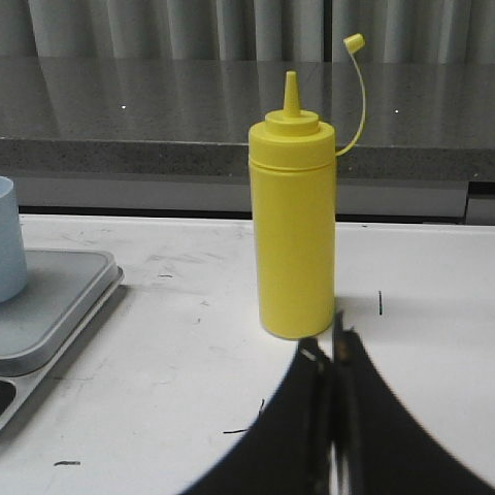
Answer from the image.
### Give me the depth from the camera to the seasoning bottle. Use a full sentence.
From where the picture was taken, the seasoning bottle is about 360 millimeters away.

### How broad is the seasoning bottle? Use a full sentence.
Width-wise, the seasoning bottle comes in at 58 millimeters.

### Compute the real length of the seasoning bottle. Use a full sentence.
The actual length of the seasoning bottle is close to 200 millimeters.

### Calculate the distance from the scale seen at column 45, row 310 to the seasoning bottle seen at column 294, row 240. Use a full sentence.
The scale and the seasoning bottle are 195 millimeters apart.

